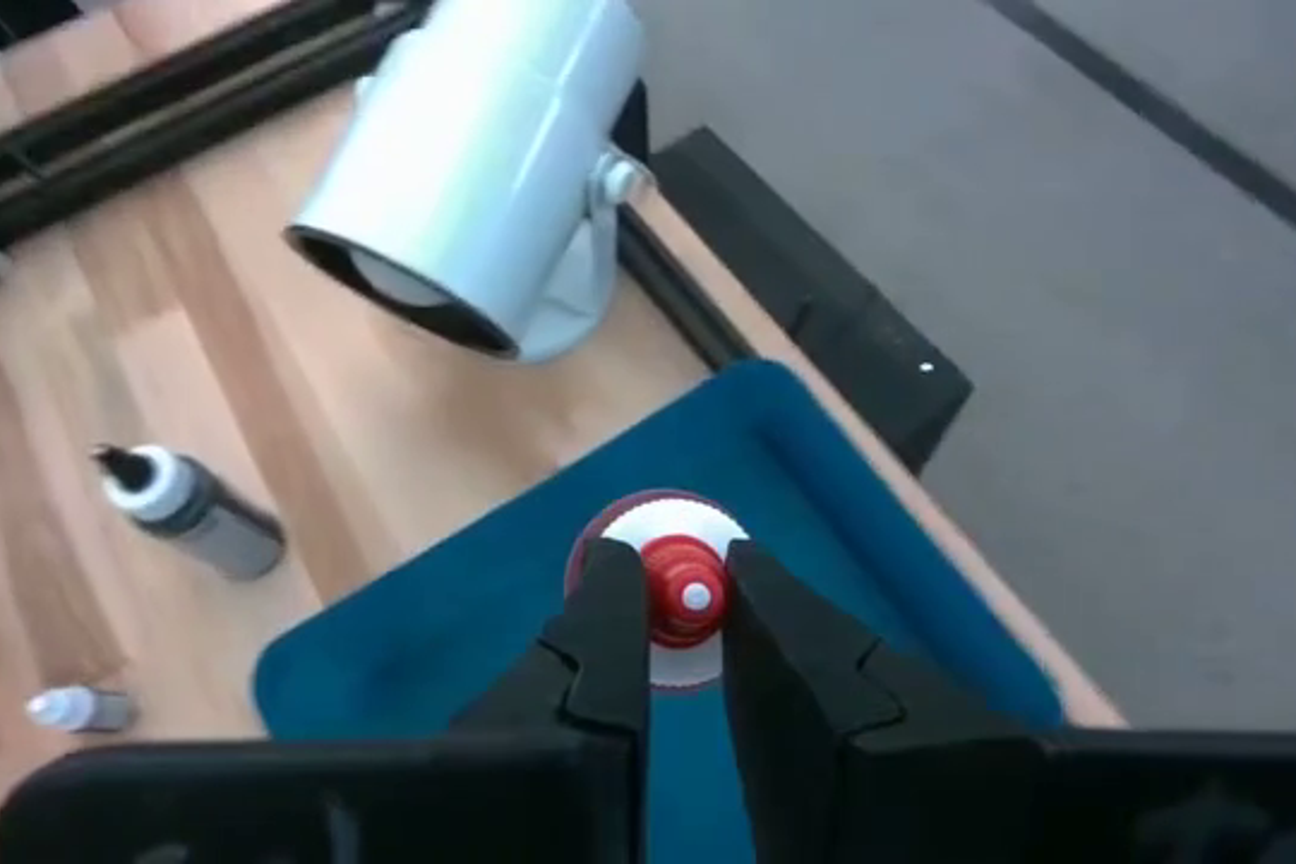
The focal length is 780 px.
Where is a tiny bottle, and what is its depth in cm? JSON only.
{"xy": [166, 493], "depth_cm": 30.2}
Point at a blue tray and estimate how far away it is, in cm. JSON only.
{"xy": [375, 670], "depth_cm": 35.7}
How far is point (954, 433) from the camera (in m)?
1.330
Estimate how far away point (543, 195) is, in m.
0.310
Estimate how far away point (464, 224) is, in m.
0.292
